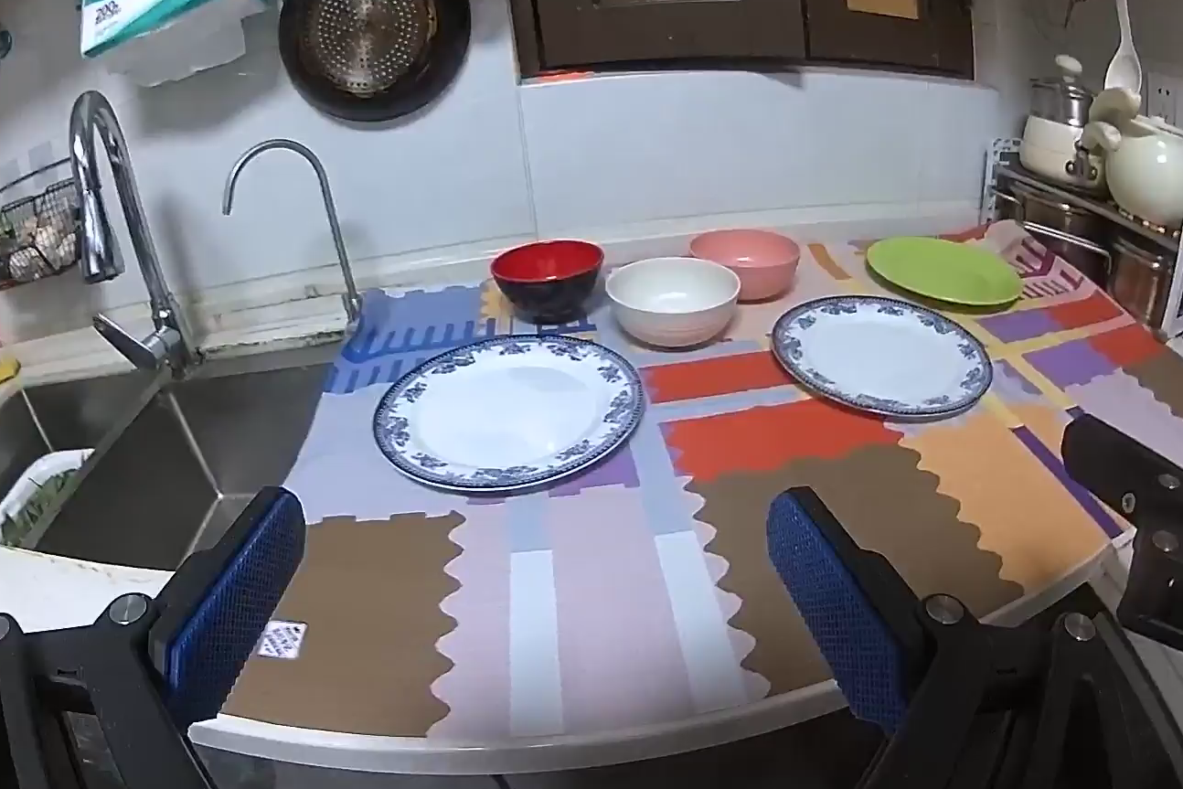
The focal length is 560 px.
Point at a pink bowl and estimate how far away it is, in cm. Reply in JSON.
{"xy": [732, 248], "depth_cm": 61.5}
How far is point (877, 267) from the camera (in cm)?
56.6
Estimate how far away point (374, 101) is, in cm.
56.4
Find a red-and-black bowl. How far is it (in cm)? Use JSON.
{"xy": [544, 284], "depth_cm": 52.0}
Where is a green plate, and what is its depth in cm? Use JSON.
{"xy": [955, 272], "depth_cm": 55.7}
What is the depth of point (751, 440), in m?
0.369
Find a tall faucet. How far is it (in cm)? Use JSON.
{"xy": [168, 346], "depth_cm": 57.4}
